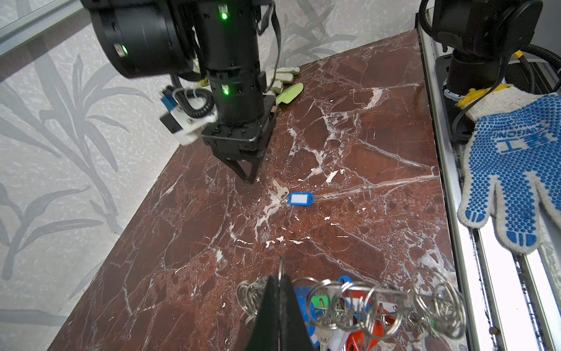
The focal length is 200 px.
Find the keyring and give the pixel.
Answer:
(379, 299)

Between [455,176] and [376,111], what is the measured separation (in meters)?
0.17

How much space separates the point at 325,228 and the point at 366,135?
18.1 centimetres

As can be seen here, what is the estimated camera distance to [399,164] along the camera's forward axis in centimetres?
30.5

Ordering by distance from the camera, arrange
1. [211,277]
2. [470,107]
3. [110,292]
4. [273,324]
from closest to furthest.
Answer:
[273,324]
[470,107]
[211,277]
[110,292]

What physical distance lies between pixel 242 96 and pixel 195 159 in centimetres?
43.4

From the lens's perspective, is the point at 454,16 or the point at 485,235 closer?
the point at 485,235

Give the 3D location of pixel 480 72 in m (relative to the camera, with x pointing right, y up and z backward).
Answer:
(0.277, 0.131, -0.271)

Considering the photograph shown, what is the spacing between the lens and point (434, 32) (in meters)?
0.27

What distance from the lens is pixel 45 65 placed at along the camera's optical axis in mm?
457

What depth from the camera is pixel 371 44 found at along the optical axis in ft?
1.70

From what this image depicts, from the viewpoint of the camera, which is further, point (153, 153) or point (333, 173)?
point (153, 153)

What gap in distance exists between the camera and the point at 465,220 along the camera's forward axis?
228 mm

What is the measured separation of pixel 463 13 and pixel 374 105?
174 millimetres

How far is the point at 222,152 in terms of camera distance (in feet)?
0.77

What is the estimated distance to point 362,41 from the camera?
580 mm

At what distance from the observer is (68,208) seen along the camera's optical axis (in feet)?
1.59

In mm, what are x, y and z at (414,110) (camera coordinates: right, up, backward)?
(238, 106, -348)
